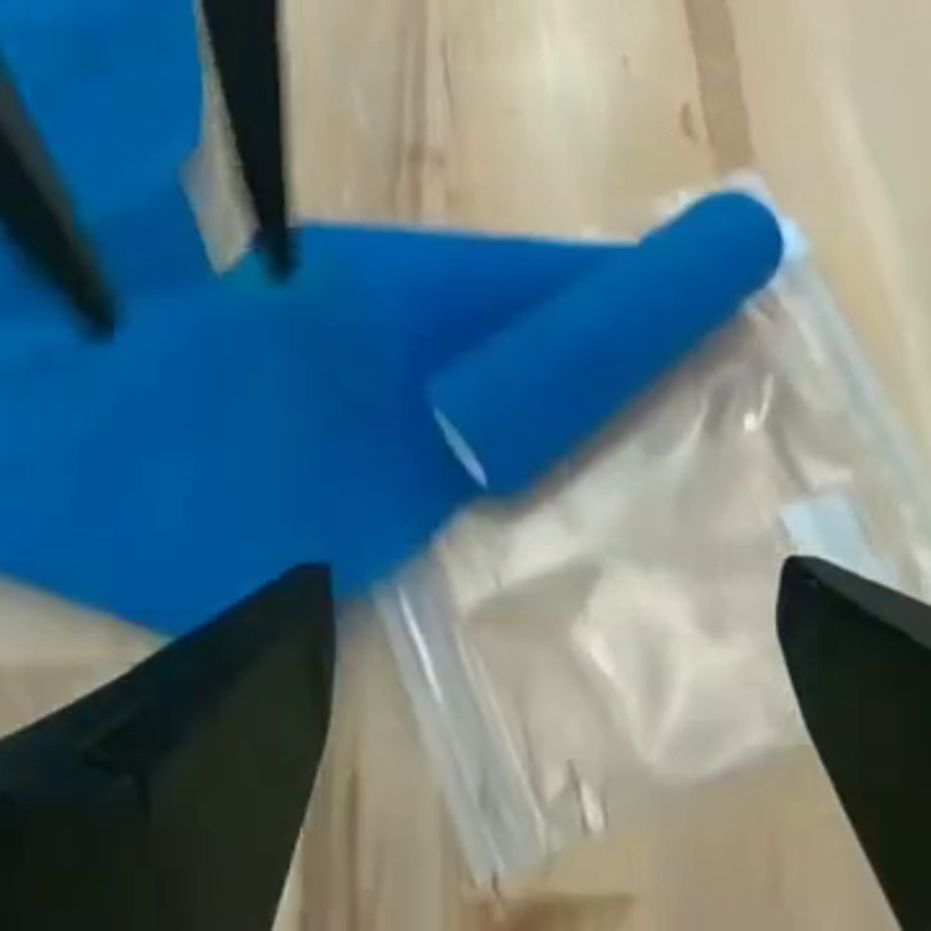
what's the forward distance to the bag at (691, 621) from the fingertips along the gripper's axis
87 millimeters.
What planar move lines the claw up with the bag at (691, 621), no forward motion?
Right: 42 millimeters / down: 57 millimeters.
